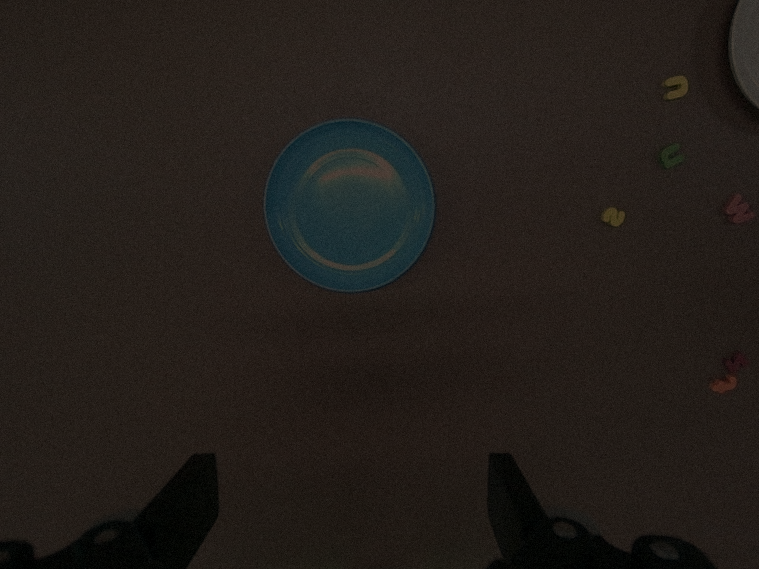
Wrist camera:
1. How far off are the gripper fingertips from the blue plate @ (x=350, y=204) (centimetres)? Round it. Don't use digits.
forty-two centimetres
